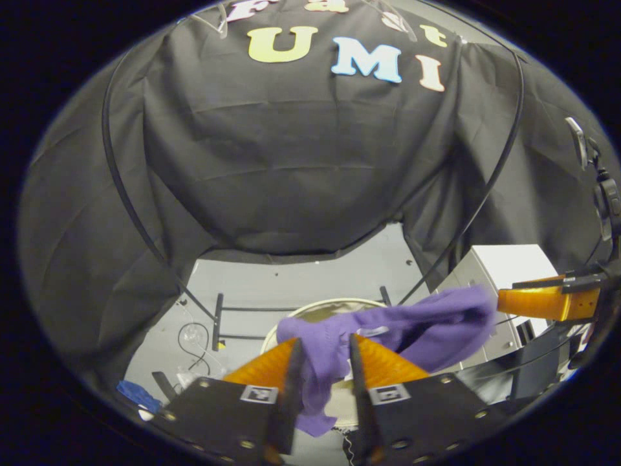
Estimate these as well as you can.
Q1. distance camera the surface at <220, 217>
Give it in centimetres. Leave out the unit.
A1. 105.6

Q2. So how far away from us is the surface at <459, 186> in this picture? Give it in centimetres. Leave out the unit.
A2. 97.0

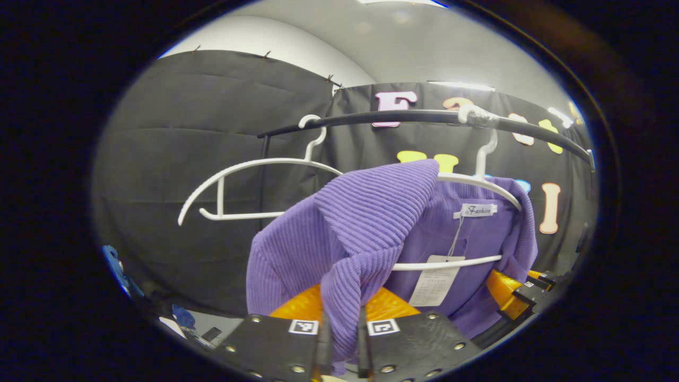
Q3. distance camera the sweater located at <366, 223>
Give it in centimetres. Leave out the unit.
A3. 9.0

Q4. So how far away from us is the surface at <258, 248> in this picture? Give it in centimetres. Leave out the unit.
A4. 12.0

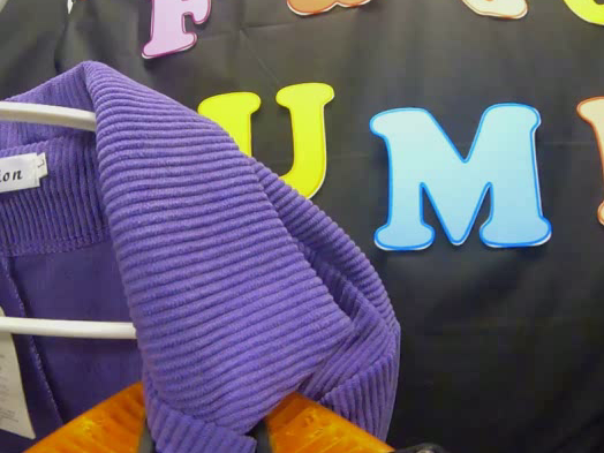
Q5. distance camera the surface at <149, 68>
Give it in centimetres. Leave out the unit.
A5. 94.3

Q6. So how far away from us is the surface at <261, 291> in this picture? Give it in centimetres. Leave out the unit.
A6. 11.5

